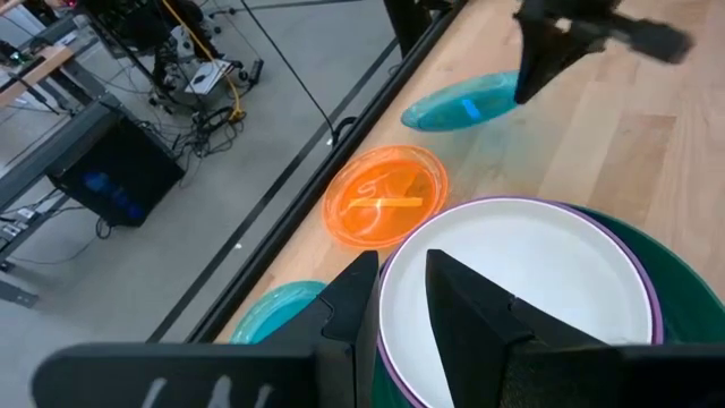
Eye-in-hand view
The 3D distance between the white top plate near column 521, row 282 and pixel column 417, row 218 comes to six inches.
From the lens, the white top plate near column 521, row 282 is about twelve inches away.
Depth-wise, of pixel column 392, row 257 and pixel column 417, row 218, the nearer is pixel column 392, row 257.
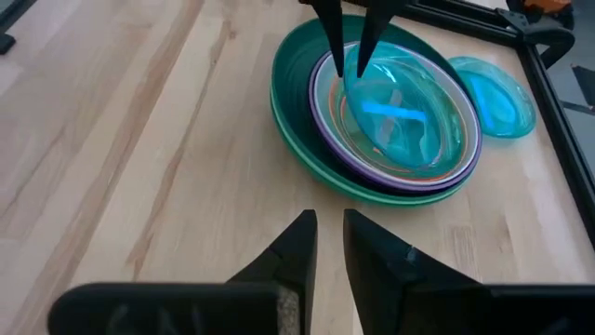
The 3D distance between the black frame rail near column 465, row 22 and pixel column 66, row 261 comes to twenty-five inches.
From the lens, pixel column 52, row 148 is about eleven inches away.
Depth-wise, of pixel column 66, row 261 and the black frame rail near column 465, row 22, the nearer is pixel column 66, row 261.
